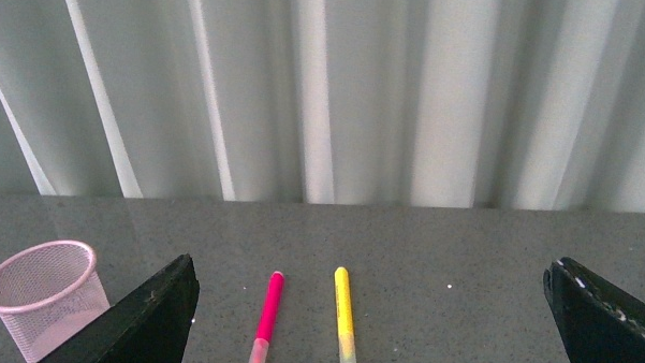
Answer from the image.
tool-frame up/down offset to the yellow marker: 11.2 inches down.
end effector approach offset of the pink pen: 8.4 inches.
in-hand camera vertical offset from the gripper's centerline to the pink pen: 11.3 inches down.
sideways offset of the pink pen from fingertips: 3.0 inches left.
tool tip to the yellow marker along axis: 9.3 inches.
